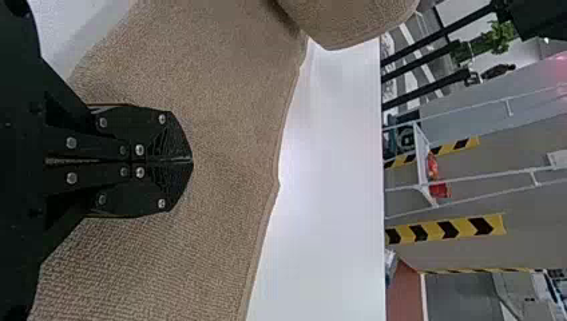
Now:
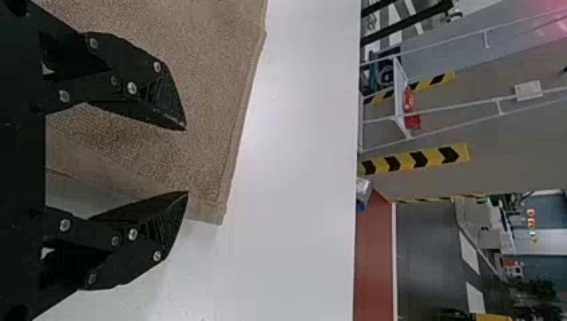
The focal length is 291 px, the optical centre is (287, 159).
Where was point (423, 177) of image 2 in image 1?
[454, 248]
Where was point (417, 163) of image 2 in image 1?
[447, 234]
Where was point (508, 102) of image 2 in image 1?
[544, 172]
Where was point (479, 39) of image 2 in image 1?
[501, 106]
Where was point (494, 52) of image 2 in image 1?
[518, 119]
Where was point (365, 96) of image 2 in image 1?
[386, 160]
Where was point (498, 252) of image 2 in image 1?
out of view
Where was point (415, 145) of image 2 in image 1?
[442, 213]
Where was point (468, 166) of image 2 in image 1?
[504, 238]
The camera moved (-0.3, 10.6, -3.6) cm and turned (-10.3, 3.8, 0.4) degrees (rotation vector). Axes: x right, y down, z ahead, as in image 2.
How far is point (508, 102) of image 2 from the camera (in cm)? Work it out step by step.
Match in image 1: (544, 172)
Lens distortion: small
Without the rotation = (544, 172) rotated by (10.3, -3.8, -0.4) degrees = (513, 118)
Disparity in y = 118 - 102 = 16 px
Pixels from centre = 118 - 159 = -41 px
Depth = (focal length * move down - pixels from centre * move ahead) / disparity = (291 * 10.6 - (-41) * (-3.6)) / 16 = (3084.6 - 147.6) / 16 = 2937 / 16 = 183.6 cm
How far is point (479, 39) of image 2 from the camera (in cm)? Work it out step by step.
Match in image 1: (501, 106)
Lens distortion: small
Without the rotation = (501, 106) rotated by (10.3, -3.8, -0.4) degrees = (482, 52)
Disparity in y = 52 - 39 = 13 px
Pixels from centre = 52 - 159 = -107 px
Depth = (focal length * move down - pixels from centre * move ahead) / disparity = (291 * 10.6 - (-107) * (-3.6)) / 13 = (3084.6 - 385.2) / 13 = 2699.4 / 13 = 207.6 cm
